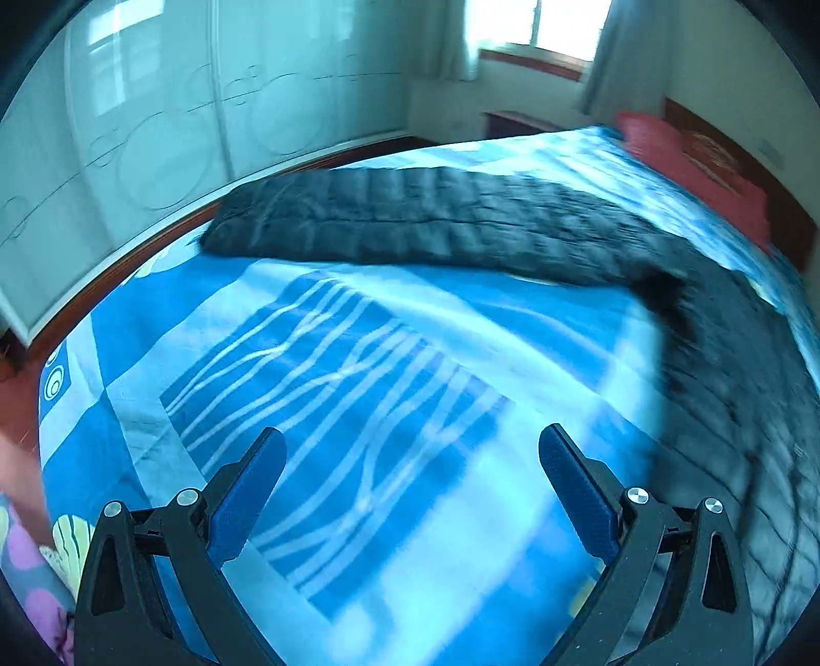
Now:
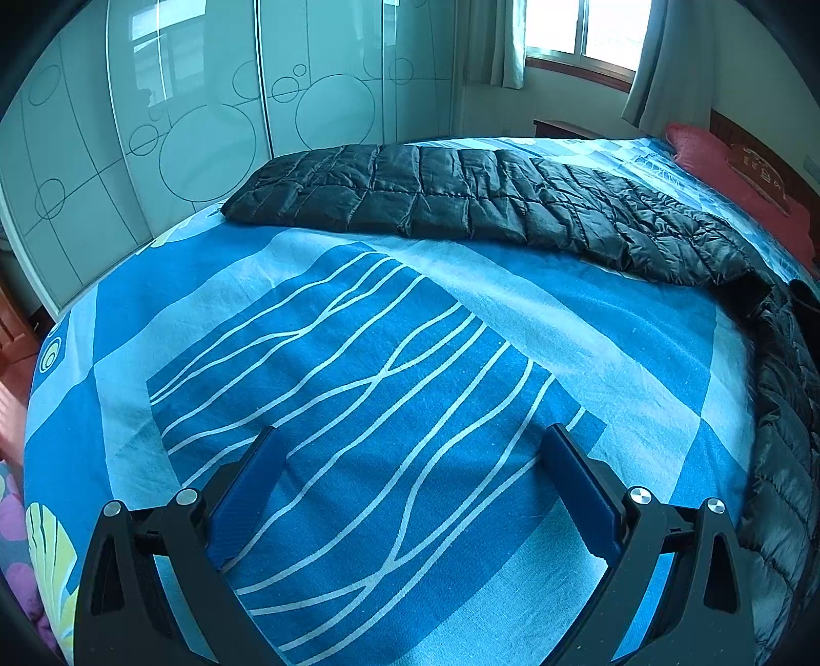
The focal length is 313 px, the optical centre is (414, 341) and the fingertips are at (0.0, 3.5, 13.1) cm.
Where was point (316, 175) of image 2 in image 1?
[277, 207]
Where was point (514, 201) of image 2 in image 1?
[444, 223]
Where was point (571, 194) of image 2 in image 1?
[497, 211]
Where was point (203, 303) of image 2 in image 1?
[197, 328]
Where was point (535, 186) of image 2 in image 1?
[465, 205]
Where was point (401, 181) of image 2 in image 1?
[351, 209]
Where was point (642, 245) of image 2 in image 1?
[556, 255]
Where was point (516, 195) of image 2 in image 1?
[447, 217]
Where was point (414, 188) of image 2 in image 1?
[362, 215]
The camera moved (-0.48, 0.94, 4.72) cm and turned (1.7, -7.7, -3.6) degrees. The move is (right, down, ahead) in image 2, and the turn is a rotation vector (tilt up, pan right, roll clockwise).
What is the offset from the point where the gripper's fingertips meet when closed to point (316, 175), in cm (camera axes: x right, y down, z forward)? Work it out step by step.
Match in image 1: (277, 207)
Lens distortion: noticeable, but triangulation still works here
Without the rotation = (277, 207) rotated by (-1.7, 7.7, 3.6) degrees = (334, 217)
Shift in y = 217 - 175 = 42 px
Pixels from centre = 217 - 341 = -124 px
Depth = (focal length * move down - pixels from centre * move ahead) / shift = (313 * 0.94 - (-124) * 4.72) / 42 = (294.22 - (-585.28)) / 42 = 879.5 / 42 = 20.9 cm
Right of the camera: about -7.6 cm
Down from the camera: about -12.8 cm
From the fingertips = (right, down, depth) - fingertips = (-7.6, -12.8, 20.9) - (0.0, 3.5, 13.1) = (-7.6, -16.3, 7.8) cm
Would closing now pinch that exact spot? no
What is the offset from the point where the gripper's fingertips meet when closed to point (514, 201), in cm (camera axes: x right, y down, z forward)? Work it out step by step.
Match in image 1: (444, 223)
Lens distortion: too large to triangulate
Estimated depth: about 19.0 cm
Right of the camera: about 6.9 cm
Down from the camera: about -9.6 cm
From the fingertips = (right, down, depth) - fingertips = (6.9, -9.6, 19.0) - (0.0, 3.5, 13.1) = (6.9, -13.1, 5.9) cm
Would closing now pinch that exact spot? no
